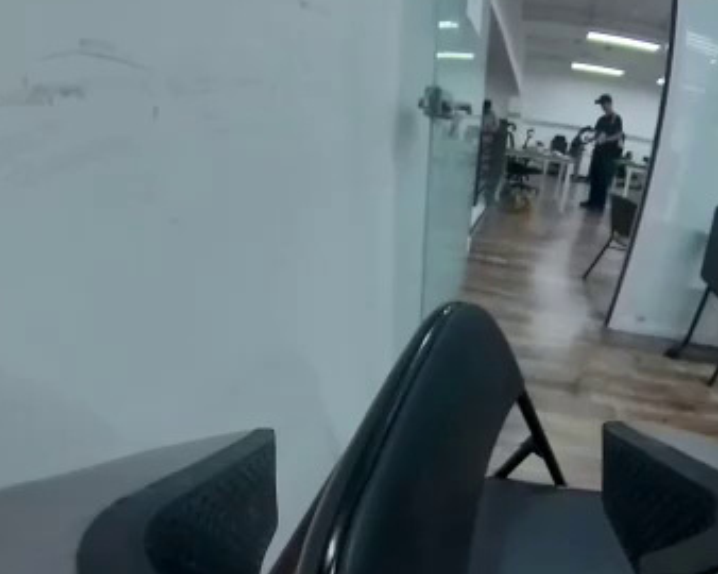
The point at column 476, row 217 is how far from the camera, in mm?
Approximately 3185 mm.
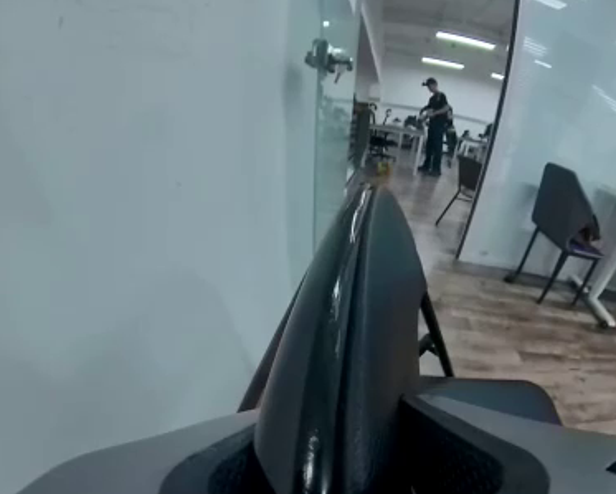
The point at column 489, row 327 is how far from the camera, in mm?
Approximately 1021 mm.
